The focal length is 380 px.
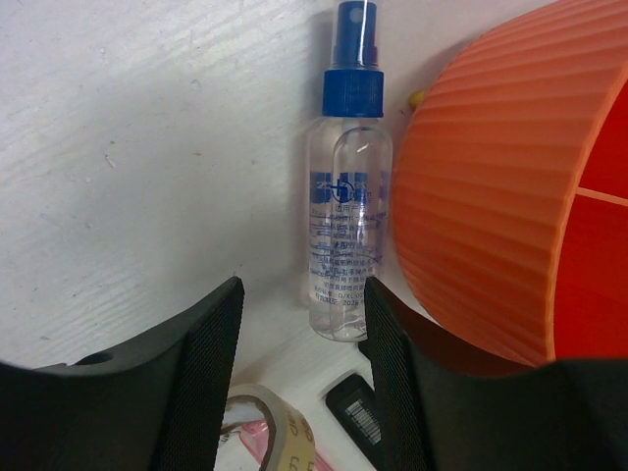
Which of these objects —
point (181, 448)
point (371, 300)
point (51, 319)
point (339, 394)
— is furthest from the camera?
point (339, 394)

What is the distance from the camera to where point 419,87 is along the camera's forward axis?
16.5cm

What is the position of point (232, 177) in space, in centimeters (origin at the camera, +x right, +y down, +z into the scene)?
(-3.5, -2.4, 15.2)

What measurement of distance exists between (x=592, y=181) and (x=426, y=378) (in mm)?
157

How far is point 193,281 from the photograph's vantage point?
161 millimetres

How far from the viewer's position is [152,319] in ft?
0.525

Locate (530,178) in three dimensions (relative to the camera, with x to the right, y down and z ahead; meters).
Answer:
(0.049, -0.014, 0.088)

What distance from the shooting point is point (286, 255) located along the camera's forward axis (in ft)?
0.559

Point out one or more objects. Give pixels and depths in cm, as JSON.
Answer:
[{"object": "spray bottle", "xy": [345, 196], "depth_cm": 14.0}]

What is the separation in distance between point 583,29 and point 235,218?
126 mm

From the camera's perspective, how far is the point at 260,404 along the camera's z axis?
155 mm

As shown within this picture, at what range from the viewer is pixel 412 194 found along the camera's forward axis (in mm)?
134

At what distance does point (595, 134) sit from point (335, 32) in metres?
0.092

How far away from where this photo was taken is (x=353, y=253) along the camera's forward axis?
146 millimetres

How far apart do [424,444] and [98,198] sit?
13.3 cm

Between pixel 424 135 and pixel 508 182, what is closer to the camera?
pixel 508 182

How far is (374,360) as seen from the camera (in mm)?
113

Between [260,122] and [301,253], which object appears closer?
[260,122]
